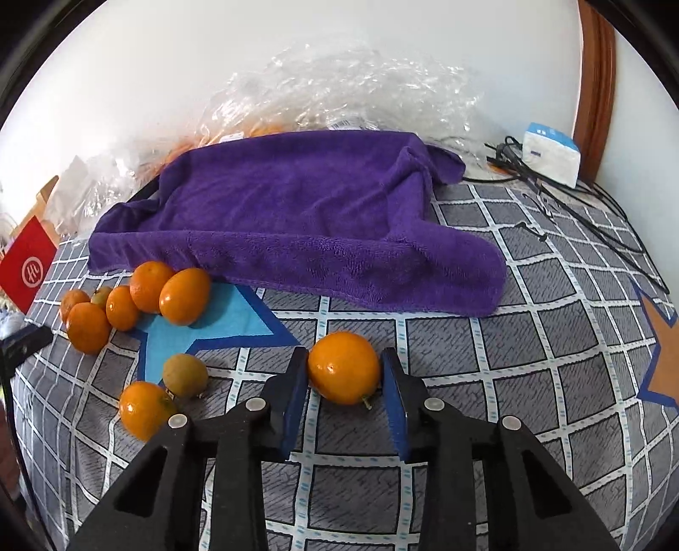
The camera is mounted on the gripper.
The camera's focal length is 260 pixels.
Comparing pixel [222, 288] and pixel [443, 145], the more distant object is pixel [443, 145].
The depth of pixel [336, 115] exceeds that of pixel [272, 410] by 8.4 inches.
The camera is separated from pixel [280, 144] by 11.0 inches.
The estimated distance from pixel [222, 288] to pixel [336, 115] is 10.5 inches.
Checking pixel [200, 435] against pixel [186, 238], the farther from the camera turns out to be pixel [186, 238].
